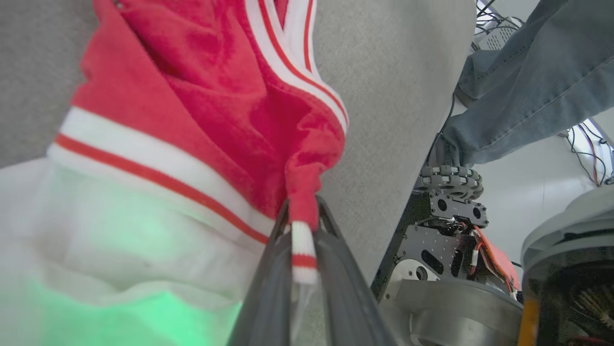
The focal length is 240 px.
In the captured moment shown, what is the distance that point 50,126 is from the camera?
0.095m

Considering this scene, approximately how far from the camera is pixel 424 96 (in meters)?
0.217

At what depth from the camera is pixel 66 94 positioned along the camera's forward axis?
10.0cm

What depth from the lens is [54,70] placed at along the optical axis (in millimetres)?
99

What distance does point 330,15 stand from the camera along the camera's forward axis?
0.182 meters

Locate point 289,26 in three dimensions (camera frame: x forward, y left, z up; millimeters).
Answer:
(160, 11, 97)

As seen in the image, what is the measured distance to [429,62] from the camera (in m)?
0.228

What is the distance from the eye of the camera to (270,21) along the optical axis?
6.09 inches

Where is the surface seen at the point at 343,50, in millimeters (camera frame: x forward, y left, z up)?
(179, -29, 89)

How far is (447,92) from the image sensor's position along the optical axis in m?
0.241

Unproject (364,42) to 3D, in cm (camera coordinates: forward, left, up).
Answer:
(19.0, -4.8, 10.1)

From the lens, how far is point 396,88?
0.200 m
